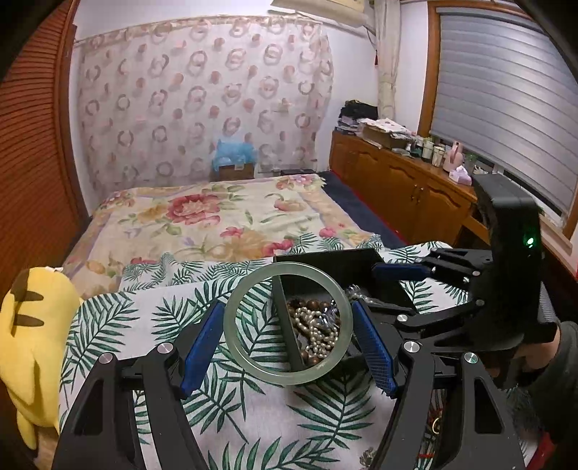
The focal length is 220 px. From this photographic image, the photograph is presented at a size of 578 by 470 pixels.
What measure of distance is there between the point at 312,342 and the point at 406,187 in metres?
1.485

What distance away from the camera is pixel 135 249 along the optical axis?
0.698m

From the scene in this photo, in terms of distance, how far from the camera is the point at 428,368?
0.191 ft

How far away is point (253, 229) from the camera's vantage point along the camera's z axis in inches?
34.58

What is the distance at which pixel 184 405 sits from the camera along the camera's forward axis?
0.148 m

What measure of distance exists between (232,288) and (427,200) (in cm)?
139.9

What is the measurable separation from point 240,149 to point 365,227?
52.52 inches

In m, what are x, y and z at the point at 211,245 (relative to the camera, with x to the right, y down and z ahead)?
(-0.277, -0.003, 0.765)

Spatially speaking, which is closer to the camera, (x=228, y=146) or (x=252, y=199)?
(x=252, y=199)

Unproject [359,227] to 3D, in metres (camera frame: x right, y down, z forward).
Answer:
(0.317, -0.083, 0.964)

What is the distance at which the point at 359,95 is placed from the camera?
180.1 centimetres

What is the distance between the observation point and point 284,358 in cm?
20.2

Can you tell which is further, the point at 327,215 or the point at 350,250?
the point at 327,215

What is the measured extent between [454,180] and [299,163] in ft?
4.616

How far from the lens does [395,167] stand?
4.639 ft

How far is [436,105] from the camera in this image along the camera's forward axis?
1.280 m
